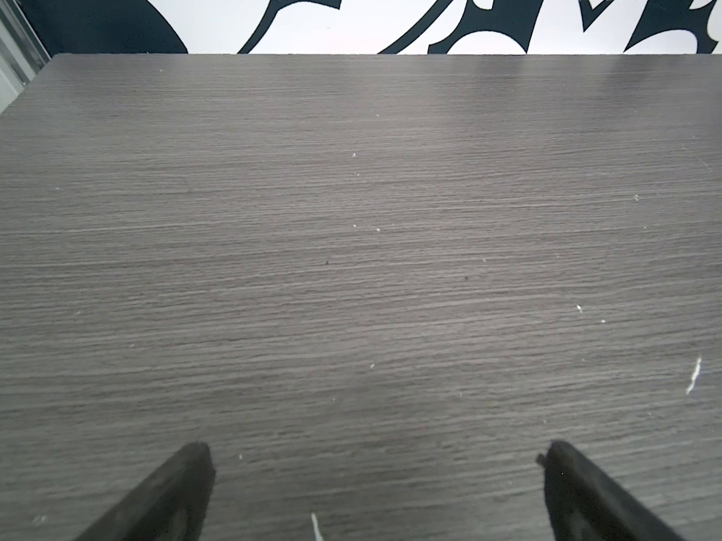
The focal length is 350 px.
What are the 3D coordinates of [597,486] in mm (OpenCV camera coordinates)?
(51, 43, 73)

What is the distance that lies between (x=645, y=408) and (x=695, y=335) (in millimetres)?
57

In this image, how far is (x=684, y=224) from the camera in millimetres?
224

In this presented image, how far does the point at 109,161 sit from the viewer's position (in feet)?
0.843

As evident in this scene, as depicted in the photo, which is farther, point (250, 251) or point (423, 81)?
point (423, 81)

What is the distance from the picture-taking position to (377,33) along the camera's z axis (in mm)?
381

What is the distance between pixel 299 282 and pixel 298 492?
3.74 inches

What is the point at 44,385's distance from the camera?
16.2cm

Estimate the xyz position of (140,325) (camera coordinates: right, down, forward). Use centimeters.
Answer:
(-11.1, 2.6, 18.0)

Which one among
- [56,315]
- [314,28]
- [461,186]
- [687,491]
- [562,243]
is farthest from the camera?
[314,28]

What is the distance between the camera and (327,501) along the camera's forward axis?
0.446 feet

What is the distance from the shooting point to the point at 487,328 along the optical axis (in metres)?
0.179

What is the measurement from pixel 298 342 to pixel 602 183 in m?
0.239

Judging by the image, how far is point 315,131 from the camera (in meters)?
0.282

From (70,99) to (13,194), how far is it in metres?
0.112

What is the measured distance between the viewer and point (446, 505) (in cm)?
13.5

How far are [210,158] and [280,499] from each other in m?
0.217

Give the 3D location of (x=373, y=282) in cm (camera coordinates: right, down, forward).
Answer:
(0.8, 0.6, 19.6)

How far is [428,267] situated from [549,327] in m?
0.070

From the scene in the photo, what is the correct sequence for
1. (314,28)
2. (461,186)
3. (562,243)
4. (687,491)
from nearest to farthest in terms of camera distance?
(687,491)
(562,243)
(461,186)
(314,28)

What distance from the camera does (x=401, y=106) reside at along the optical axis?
0.305m

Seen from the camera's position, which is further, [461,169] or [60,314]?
[461,169]

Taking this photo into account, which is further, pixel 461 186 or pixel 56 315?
pixel 461 186
